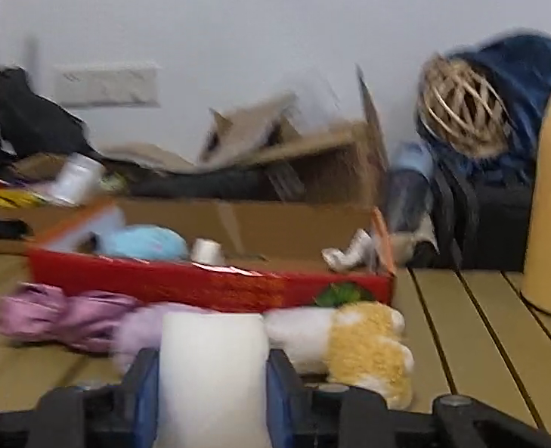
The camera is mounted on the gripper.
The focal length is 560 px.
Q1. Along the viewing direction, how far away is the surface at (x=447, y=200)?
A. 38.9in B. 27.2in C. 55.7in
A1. B. 27.2in

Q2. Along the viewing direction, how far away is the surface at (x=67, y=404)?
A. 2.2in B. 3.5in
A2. B. 3.5in

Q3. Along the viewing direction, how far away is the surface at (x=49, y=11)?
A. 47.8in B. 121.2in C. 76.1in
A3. A. 47.8in

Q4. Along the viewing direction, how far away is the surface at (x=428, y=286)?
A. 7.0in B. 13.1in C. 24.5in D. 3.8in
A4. C. 24.5in

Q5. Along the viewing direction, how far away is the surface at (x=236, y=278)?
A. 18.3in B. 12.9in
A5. A. 18.3in

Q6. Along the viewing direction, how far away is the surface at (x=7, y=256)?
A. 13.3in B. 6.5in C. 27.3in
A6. C. 27.3in

